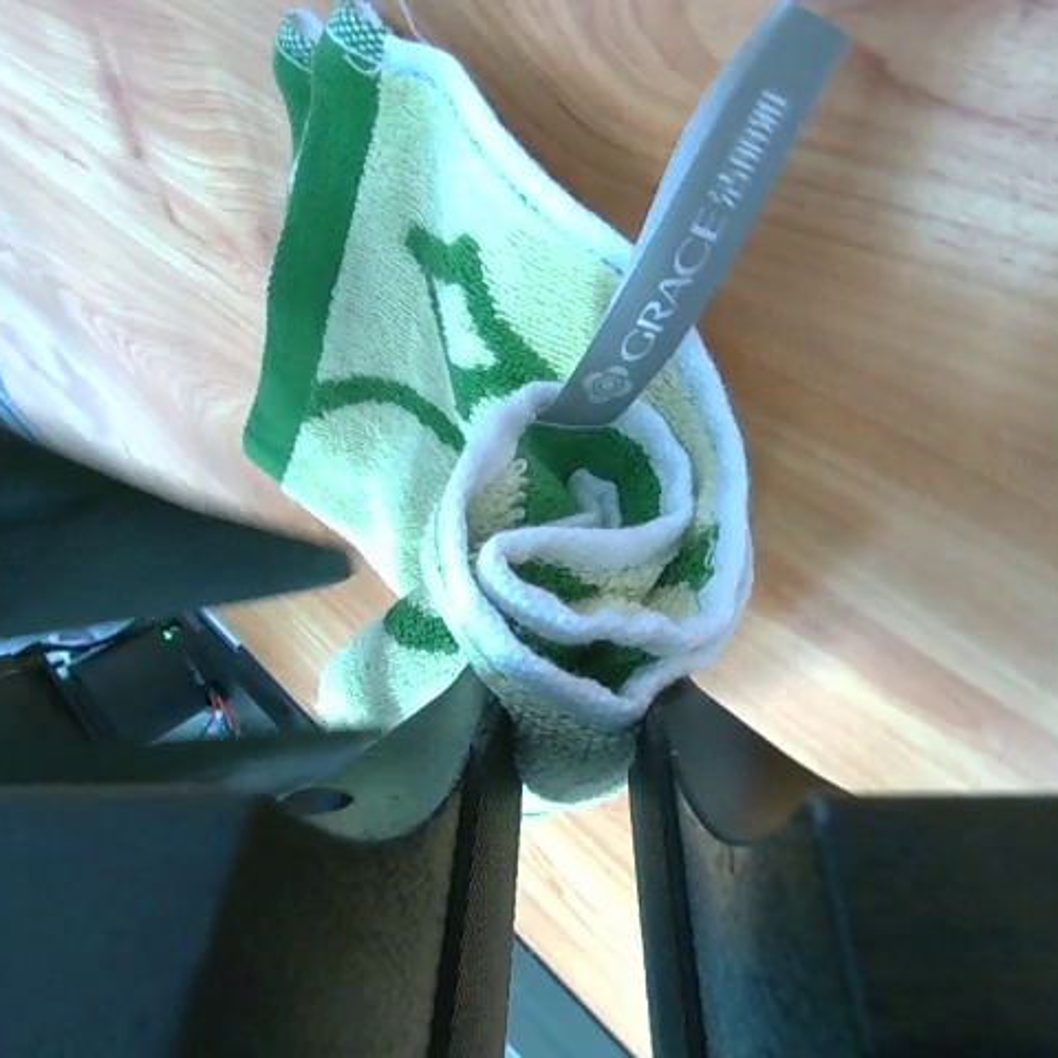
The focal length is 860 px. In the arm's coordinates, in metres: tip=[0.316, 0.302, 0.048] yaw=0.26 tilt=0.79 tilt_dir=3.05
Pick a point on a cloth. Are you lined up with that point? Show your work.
Cloth: at (571, 563)
Where the gripper would land if lowered vertically: (699, 553)
Offset right in the image ≈ 0.008 m (measured parallel to the ground, though from here the point appears left of the landing spot)
Offset up in the image ≈ 0.028 m
Image right, in the arm's axes = (cos(yaw), sin(yaw)) = (cos(0.26), sin(0.26)) = (0.966, 0.257)
Image up, in the arm's axes = (-sin(yaw), cos(yaw)) = (-0.257, 0.966)
Move = offset right × image right + offset up × image up = 0.008 × (0.966, 0.257) + 0.028 × (-0.257, 0.966) = (0.001, 0.029) m
Goal = tip + move = (0.316, 0.302) + (0.001, 0.029) = (0.317, 0.331) m
Distance to move = √(0.001² + 0.029²) = 0.029 m
Lined up (within 0.02 m)? 0.029 ≥ 0.02, so no
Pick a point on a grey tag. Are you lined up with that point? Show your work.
Grey tag: at (732, 148)
Where the gripper would land if lowered vertically: (699, 553)
Offset right in the image ≈ 0.011 m
Offset up in the image ≈ 0.080 m
Image right, in the arm's axes = (cos(yaw), sin(yaw)) = (cos(0.26), sin(0.26)) = (0.966, 0.257)
Image up, in the arm's axes = (-sin(yaw), cos(yaw)) = (-0.257, 0.966)
Move = offset right × image right + offset up × image up = 0.011 × (0.966, 0.257) + 0.080 × (-0.257, 0.966) = (-0.010, 0.080) m
Goal = tip + move = (0.316, 0.302) + (-0.010, 0.080) = (0.306, 0.382) m
Distance to move = √((-0.010)² + 0.080²) = 0.081 m
Lined up (within 0.02 m)? 0.081 ≥ 0.02, so no
